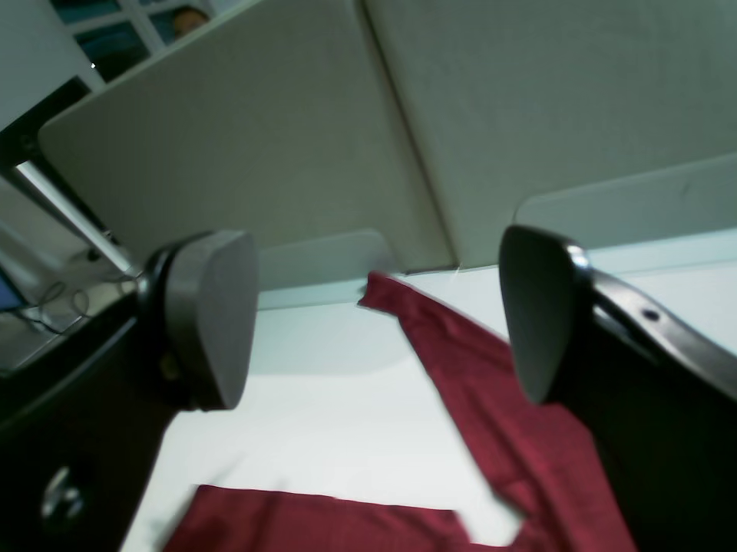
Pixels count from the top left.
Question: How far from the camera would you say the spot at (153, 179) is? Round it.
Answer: 0.71 m

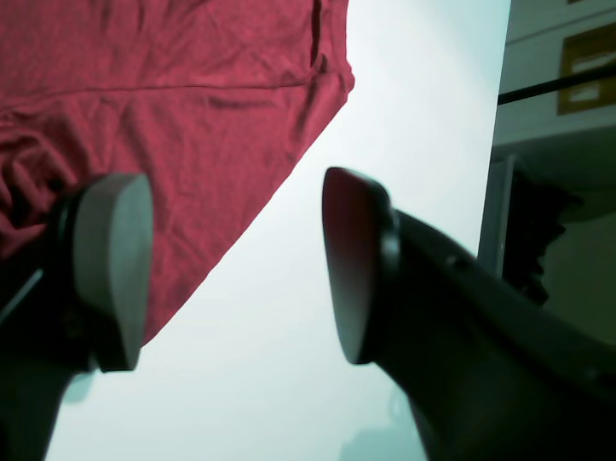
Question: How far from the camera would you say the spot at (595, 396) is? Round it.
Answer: 0.06 m

